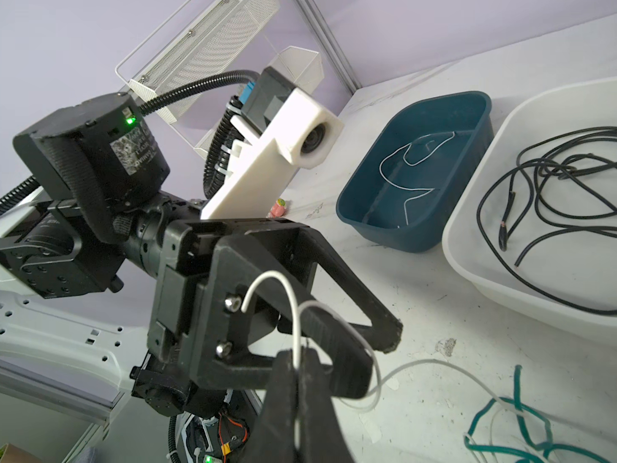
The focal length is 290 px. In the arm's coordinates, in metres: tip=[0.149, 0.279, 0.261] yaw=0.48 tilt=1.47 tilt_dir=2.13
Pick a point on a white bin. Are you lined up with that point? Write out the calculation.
White bin: at (596, 269)
Spot straight below the gripper: (337, 395)
Gap right in the image: about 0.153 m
Gap up in the image: about 0.125 m
Image right, in the arm's axes = (cos(yaw), sin(yaw)) = (cos(0.48), sin(0.48)) = (0.887, 0.462)
Image up, in the arm's axes = (-sin(yaw), cos(yaw)) = (-0.462, 0.887)
Move = gap right * image right + gap up * image up = 0.153 * (0.887, 0.462) + 0.125 * (-0.462, 0.887) = (0.078, 0.182) m
New position = tip + move = (0.149, 0.279) + (0.078, 0.182) = (0.227, 0.461) m
Length of the move = sqrt(0.078^2 + 0.182^2) = 0.198 m
Lined up (within 0.02 m)? 0.198 >= 0.02, so no
